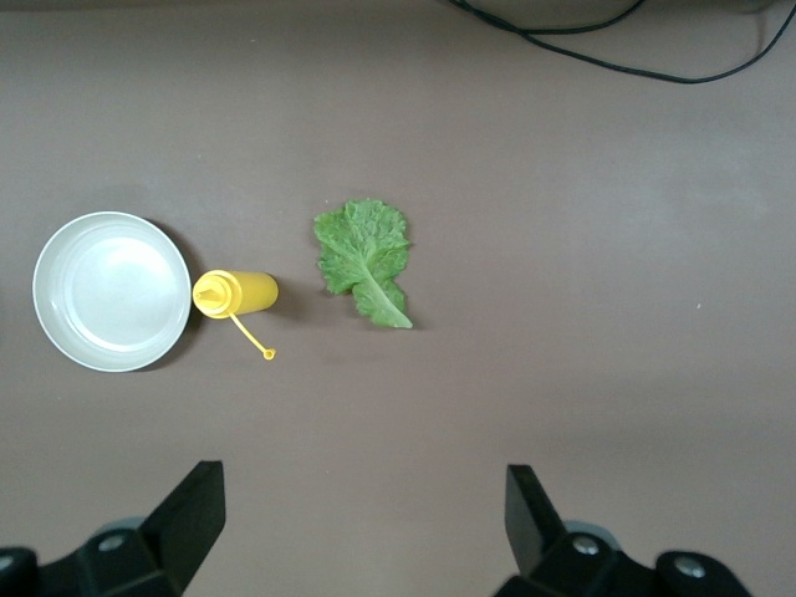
Would nudging the lettuce leaf leftward in the camera's view give it more room from the yellow squeeze bottle near (x=225, y=292)? Format: JSON
=> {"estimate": "no"}
If the yellow squeeze bottle near (x=225, y=292) and the lettuce leaf swapped places, would the yellow squeeze bottle near (x=225, y=292) end up farther right in the picture? Format: JSON
=> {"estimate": "yes"}
